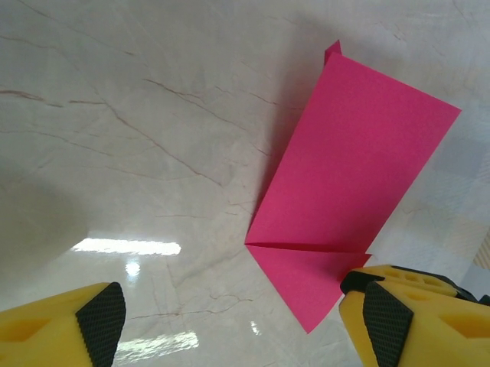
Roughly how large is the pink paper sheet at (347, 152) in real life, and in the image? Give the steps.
Physical span: about 12.6 cm
Endpoints: (268, 279), (394, 79)
Span in pixels = sqrt((394 - 268)^2 + (279 - 79)^2) = 236 px
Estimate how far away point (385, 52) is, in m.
0.18
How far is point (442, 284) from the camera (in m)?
0.18
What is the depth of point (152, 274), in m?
0.13
